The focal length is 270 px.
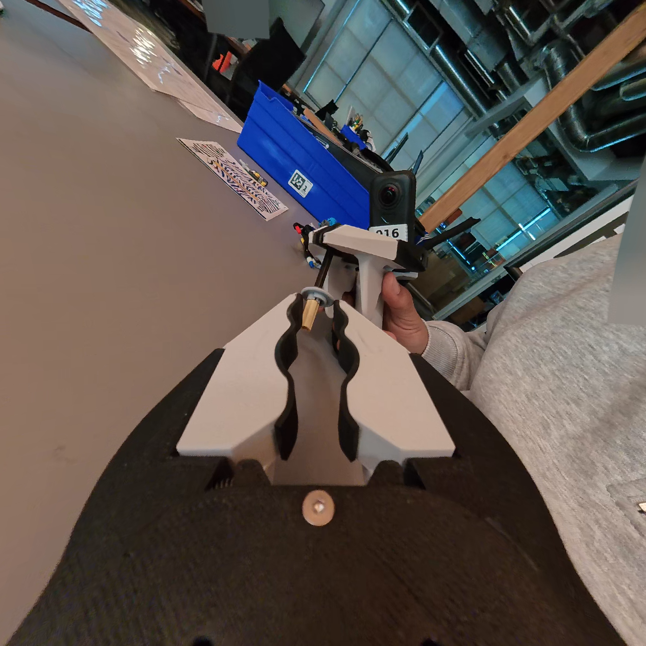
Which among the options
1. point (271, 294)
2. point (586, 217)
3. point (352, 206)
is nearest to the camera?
point (271, 294)

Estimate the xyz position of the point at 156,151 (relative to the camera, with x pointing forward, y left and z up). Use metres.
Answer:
(0.290, 0.178, 0.184)

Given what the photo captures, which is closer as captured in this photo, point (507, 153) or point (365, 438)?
point (365, 438)

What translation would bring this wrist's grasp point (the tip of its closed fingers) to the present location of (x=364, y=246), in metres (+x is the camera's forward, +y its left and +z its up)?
(0.013, -0.026, 0.032)

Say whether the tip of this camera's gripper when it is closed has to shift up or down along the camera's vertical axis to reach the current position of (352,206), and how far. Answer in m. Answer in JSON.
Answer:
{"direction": "up", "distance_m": 0.204}

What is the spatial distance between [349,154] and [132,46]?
397 mm

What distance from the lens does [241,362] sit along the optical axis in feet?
0.29

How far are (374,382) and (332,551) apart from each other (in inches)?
1.75

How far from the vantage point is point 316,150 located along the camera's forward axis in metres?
0.47

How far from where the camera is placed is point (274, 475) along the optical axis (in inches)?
6.05

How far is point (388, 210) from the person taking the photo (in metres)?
0.27

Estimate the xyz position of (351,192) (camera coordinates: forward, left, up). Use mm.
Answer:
(497, -53, 238)

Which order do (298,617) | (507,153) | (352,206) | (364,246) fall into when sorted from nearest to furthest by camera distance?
(298,617) → (364,246) → (352,206) → (507,153)

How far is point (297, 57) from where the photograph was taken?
2.04m

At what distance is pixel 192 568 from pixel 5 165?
0.25 meters

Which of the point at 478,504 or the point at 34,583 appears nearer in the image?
the point at 478,504

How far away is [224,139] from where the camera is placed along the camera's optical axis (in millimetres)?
468

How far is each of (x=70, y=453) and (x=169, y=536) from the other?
9.3cm

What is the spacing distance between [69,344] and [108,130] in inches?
9.73

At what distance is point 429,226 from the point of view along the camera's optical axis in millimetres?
2713

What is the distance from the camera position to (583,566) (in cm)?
15.0

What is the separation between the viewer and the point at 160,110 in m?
0.37

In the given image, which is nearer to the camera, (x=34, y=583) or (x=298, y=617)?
(x=298, y=617)

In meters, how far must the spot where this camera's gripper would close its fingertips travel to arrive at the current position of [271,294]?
0.12

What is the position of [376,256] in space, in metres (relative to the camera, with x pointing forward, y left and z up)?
(0.177, -0.035, 0.044)

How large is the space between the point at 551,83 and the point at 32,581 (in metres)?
4.64

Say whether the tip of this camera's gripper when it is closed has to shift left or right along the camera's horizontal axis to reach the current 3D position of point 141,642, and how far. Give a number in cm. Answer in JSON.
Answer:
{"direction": "left", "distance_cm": 2.4}
